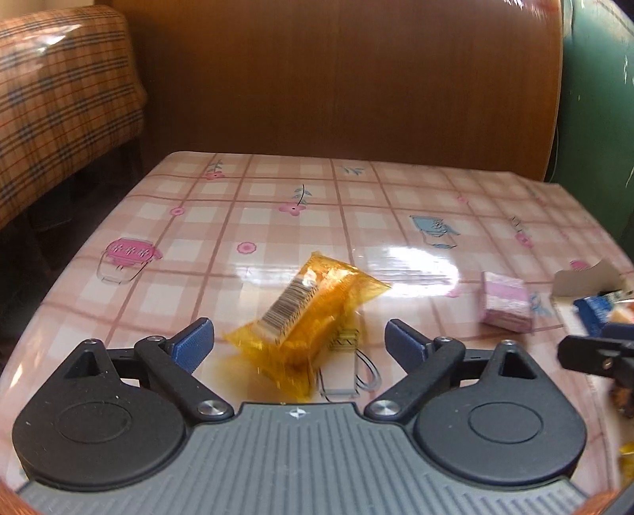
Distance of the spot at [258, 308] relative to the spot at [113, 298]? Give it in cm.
13.1 cm
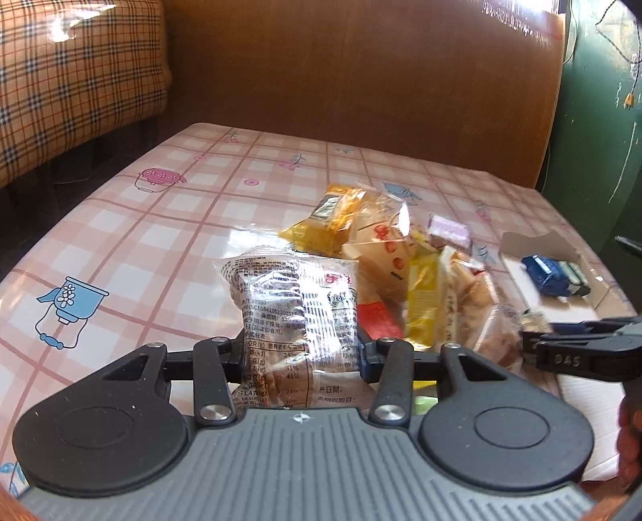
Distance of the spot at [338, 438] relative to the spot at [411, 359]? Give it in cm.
4.3 cm
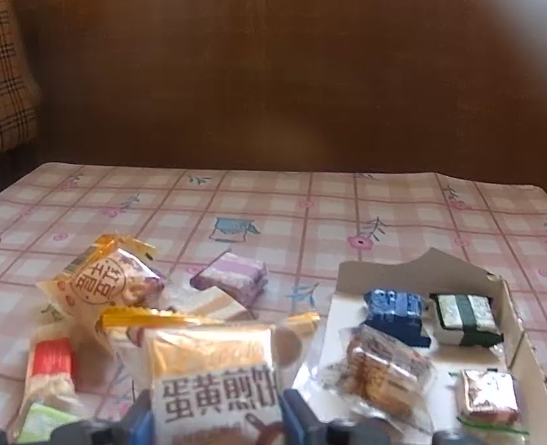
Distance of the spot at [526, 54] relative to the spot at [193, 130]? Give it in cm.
85.2 cm
